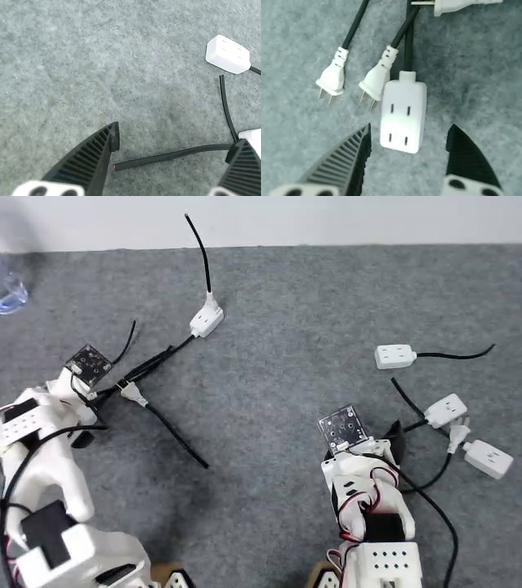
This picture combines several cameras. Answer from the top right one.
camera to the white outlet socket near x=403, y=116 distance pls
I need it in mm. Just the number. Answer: 131
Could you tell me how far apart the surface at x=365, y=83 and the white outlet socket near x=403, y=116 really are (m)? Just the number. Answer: 0.046
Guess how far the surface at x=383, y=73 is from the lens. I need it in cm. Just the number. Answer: 14.8
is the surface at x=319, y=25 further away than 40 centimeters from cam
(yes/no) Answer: No.
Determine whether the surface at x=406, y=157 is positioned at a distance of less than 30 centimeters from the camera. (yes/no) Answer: Yes.
